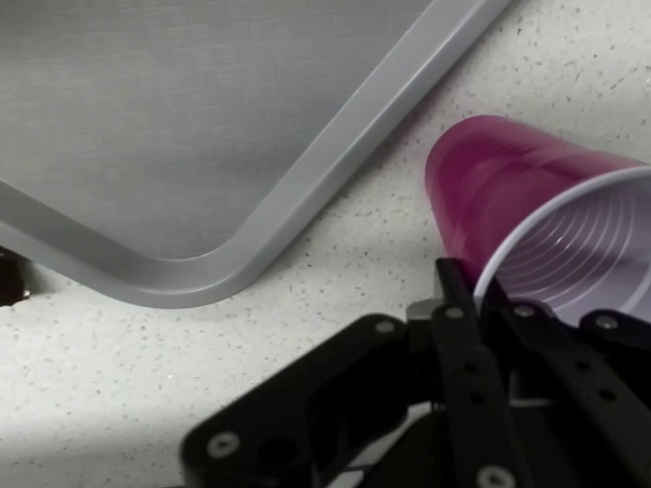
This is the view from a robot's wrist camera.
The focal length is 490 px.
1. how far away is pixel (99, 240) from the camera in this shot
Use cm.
around 25.2 centimetres
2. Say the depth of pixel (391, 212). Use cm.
around 25.9 centimetres
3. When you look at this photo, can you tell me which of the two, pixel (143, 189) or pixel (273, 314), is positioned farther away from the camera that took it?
pixel (273, 314)
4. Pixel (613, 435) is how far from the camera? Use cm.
around 7.4 centimetres
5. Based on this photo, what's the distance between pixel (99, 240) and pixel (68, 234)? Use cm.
around 1.3 centimetres
